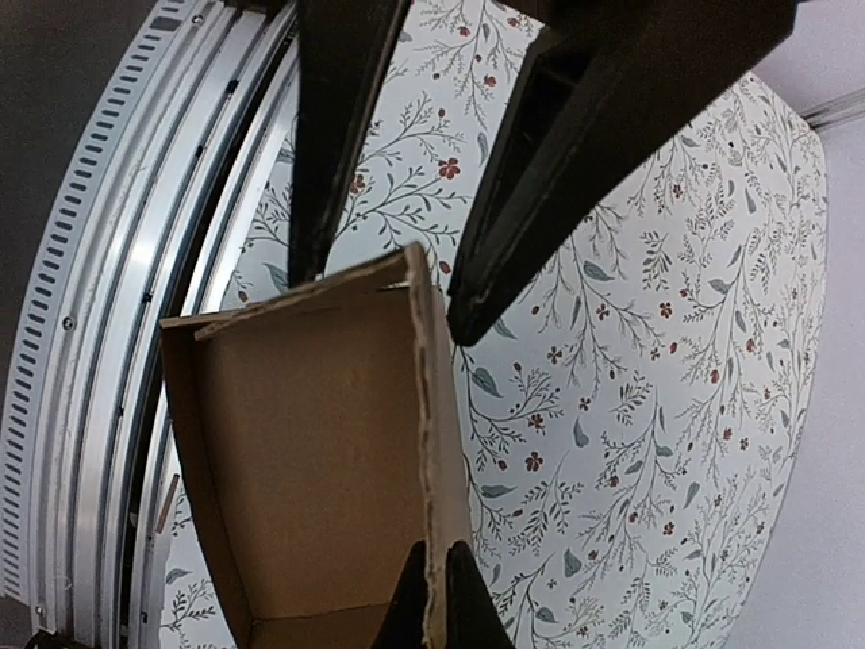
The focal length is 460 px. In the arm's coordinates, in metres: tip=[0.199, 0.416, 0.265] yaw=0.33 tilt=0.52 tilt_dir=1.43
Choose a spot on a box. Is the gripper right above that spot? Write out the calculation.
Box: at (314, 398)
Spot straight below the gripper: (440, 559)
Gap right in the image ≈ -0.028 m
Gap up in the image ≈ 0.005 m
Image right, in the arm's axes = (cos(yaw), sin(yaw)) = (cos(0.33), sin(0.33)) = (0.946, 0.324)
Image up, in the arm's axes = (-sin(yaw), cos(yaw)) = (-0.324, 0.946)
Move = gap right · image right + gap up · image up = -0.028 · (0.946, 0.324) + 0.005 · (-0.324, 0.946) = (-0.028, -0.004) m
Target = tip + move = (0.199, 0.416) + (-0.028, -0.004) = (0.171, 0.412) m
Length of the move = √((-0.028)² + (-0.004)²) = 0.028 m
Lined up (within 0.02 m)? 0.028 ≥ 0.02, so no
